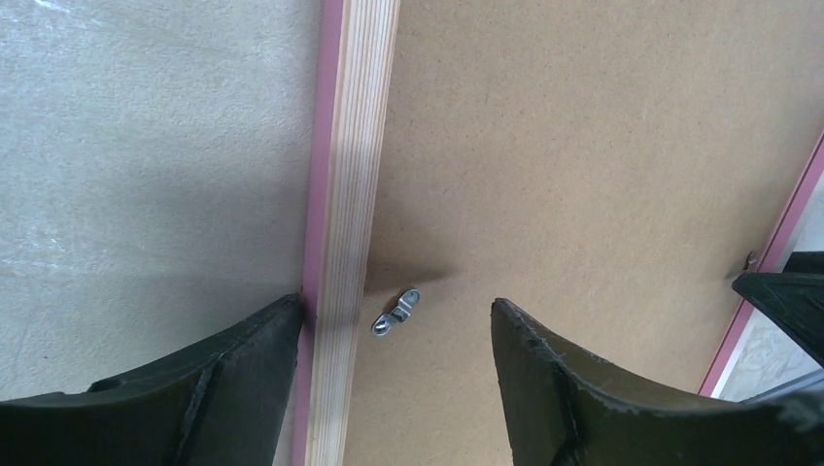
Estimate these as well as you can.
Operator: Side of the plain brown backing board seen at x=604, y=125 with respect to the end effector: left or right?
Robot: Right, that's it.
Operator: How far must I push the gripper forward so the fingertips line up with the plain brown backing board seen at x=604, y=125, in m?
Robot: 0.071 m.
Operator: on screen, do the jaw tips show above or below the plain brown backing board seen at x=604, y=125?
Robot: The jaw tips appear below the plain brown backing board seen at x=604, y=125 in the image.
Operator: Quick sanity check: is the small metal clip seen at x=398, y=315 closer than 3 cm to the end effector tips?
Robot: yes
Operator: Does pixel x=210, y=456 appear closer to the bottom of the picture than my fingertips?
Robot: Yes.
